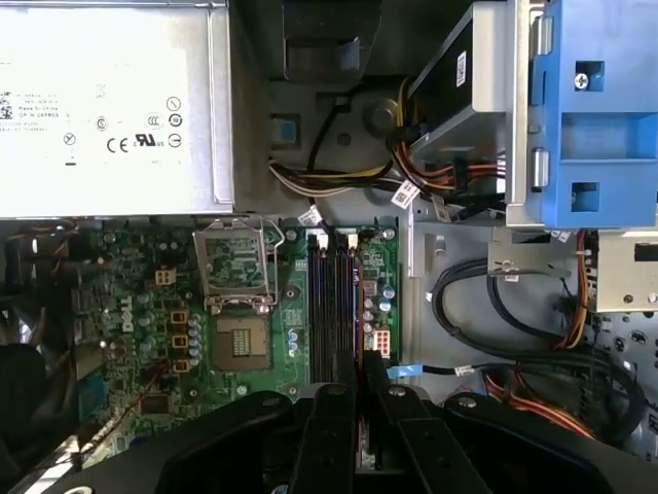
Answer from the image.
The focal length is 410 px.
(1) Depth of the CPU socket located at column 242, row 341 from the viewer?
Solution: 30.4 cm.
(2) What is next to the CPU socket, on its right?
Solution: The long, dark memory slots are to the right of the CPU socket.
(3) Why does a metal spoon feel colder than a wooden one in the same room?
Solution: Metal conducts heat away from your hand faster than wood does.
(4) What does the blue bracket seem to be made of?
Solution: Plastic
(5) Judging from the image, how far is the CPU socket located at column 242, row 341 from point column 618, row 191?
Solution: 24.9 cm or so.
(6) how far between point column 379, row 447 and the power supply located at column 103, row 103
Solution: About 15.2 cm, straight-line.
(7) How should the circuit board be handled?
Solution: By its edges, with static protection
